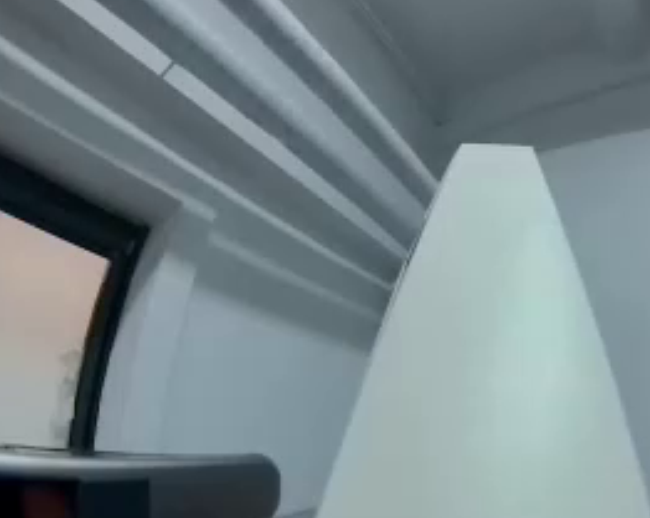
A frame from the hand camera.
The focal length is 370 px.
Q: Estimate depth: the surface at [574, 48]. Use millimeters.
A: 1951
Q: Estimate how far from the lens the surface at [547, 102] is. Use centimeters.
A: 191.3
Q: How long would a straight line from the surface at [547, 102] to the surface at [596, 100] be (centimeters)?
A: 29.5
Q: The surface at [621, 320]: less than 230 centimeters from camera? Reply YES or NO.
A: YES.
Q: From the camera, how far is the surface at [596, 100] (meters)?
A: 1.695
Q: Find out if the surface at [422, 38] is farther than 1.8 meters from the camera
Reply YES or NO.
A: YES.
